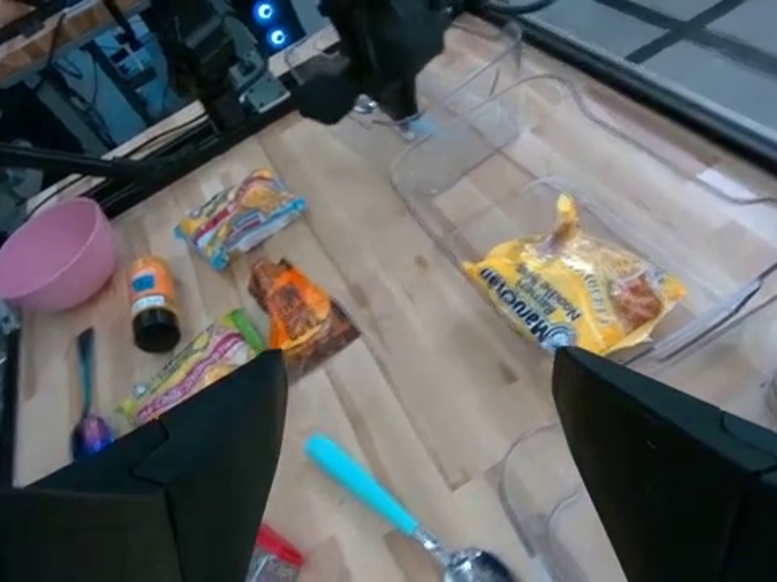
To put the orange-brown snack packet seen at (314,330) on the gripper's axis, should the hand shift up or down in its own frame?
Down.
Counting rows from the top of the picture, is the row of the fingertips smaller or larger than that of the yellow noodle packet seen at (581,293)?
Larger.
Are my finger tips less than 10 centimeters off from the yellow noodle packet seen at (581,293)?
Nope.
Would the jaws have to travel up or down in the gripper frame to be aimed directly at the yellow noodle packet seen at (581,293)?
Down.
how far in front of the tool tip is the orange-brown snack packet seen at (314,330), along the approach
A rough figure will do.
Approx. 14 inches.
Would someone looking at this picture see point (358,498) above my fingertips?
Nope.
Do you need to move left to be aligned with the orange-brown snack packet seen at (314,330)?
Yep.
